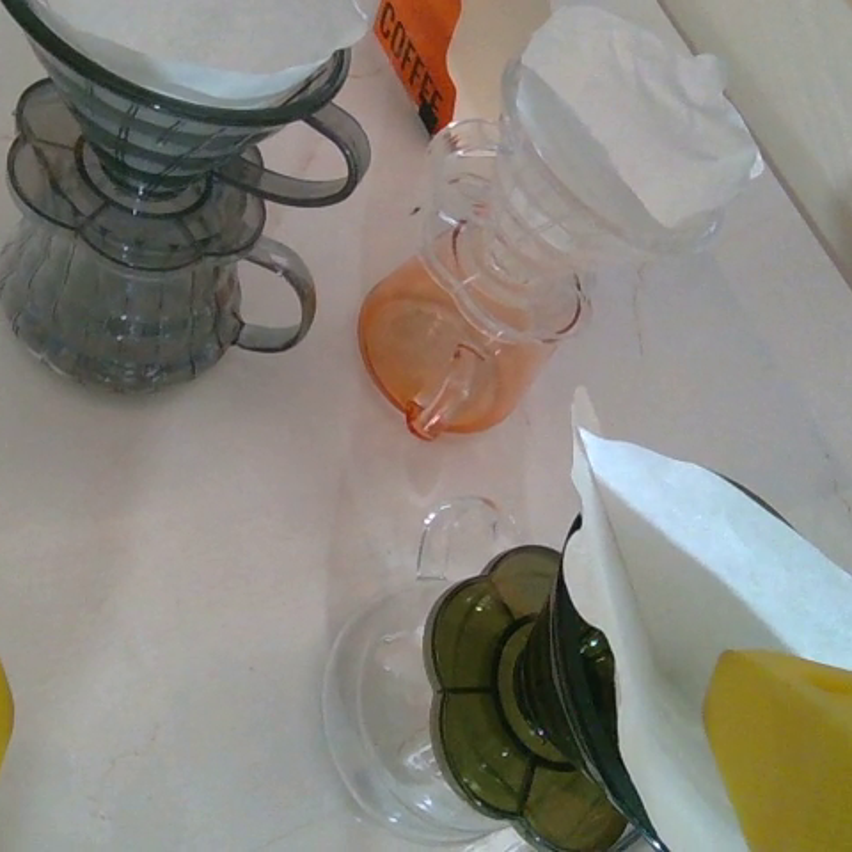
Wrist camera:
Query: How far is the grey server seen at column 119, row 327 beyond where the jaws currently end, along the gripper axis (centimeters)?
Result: 20.6
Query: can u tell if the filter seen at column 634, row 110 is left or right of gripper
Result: right
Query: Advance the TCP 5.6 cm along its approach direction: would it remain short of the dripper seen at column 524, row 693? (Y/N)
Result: Y
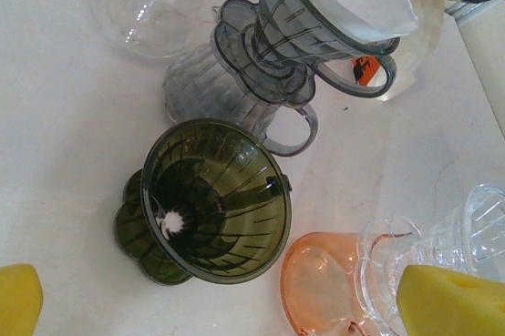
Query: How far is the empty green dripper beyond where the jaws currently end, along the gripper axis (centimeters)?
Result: 16.5
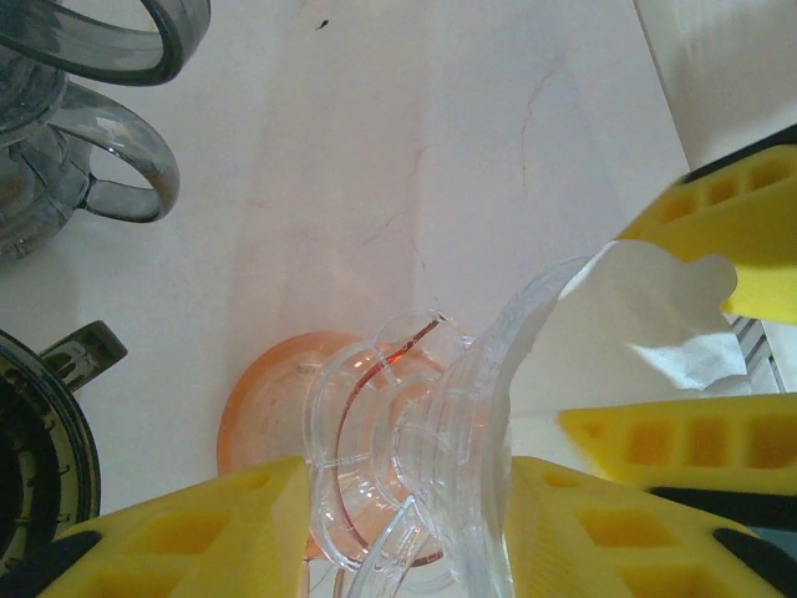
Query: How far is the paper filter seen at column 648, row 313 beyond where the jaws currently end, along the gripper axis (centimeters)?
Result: 4.8
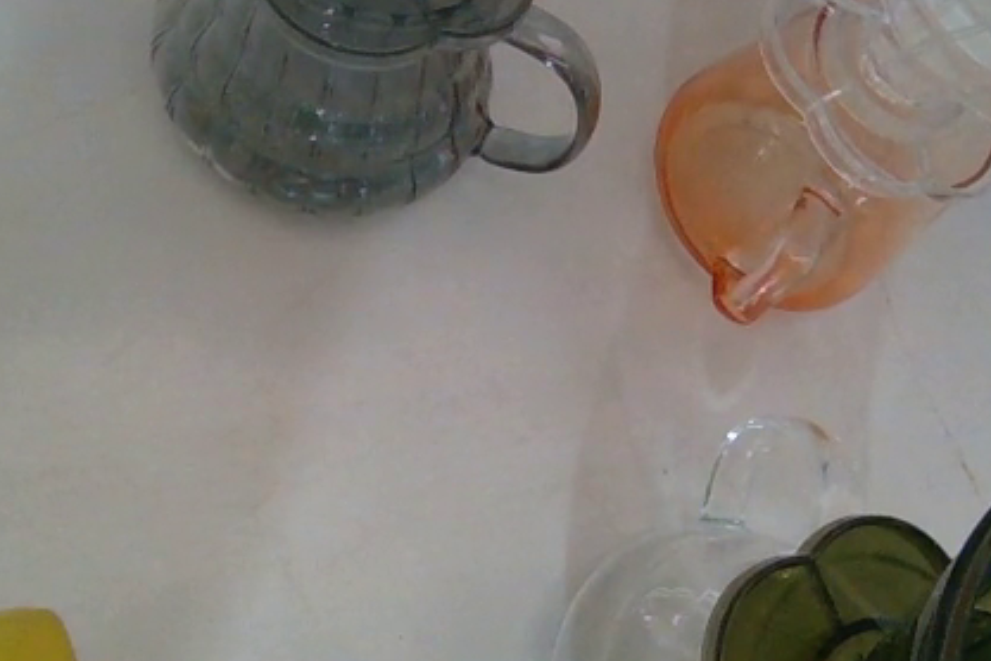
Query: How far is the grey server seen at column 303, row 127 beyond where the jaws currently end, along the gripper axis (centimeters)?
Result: 19.4
